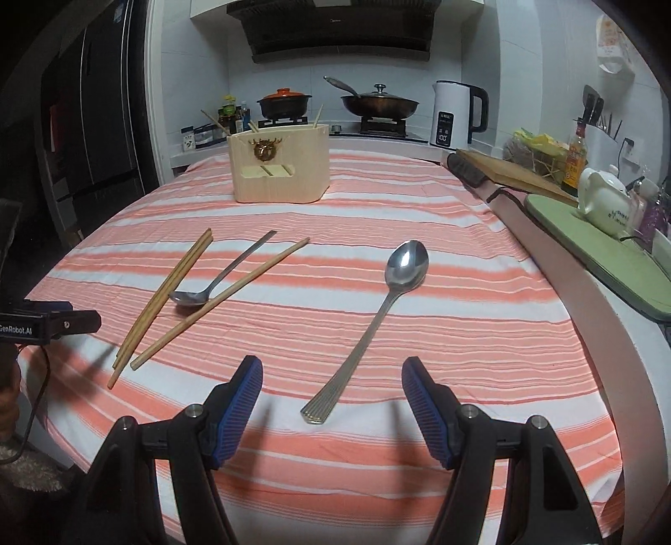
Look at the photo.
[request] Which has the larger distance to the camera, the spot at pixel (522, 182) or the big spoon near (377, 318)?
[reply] The spot at pixel (522, 182).
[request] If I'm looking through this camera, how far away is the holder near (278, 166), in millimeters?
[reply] It's 376 mm away.
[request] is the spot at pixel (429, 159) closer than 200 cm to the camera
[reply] yes
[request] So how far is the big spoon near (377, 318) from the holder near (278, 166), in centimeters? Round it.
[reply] Looks like 30 cm.
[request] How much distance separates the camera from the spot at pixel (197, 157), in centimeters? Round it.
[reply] Approximately 81 cm.
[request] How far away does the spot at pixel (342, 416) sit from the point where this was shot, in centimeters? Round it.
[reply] It's roughly 14 cm from the lens.
